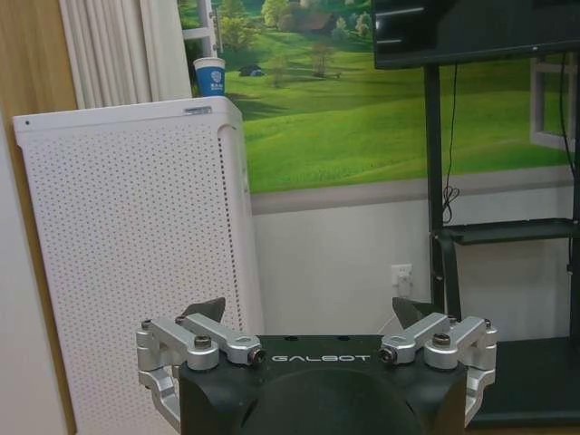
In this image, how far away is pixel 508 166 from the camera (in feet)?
4.519

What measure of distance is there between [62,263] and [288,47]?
1.042m

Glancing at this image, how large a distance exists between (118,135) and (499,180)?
4.420 ft

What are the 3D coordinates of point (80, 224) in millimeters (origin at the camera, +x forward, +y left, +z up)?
(942, 563, -4)

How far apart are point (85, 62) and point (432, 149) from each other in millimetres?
1238

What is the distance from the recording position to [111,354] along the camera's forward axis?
1.003 metres

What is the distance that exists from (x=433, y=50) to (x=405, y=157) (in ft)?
1.309

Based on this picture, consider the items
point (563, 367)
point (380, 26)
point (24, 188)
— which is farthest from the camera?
point (563, 367)

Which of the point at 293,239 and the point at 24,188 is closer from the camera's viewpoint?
the point at 24,188

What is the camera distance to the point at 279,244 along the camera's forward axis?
56.91 inches

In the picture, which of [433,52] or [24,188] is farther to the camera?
[433,52]

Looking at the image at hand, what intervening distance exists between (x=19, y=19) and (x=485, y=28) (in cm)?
135.4

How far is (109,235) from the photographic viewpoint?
94.6 centimetres

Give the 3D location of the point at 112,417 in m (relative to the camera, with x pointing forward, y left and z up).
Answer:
(1.036, 0.525, -0.571)

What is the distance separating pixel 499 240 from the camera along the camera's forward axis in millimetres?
1122

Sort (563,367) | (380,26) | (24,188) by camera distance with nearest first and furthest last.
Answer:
(24,188), (380,26), (563,367)

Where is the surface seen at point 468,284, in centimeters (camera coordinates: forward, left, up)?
(146.1, -72.4, -25.3)

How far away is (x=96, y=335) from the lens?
994 mm

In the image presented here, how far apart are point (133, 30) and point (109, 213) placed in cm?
67.8

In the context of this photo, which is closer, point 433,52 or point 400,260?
point 433,52

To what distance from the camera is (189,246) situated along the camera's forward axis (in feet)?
3.108

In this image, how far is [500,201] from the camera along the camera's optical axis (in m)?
1.402

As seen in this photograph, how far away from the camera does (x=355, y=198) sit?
4.624 ft
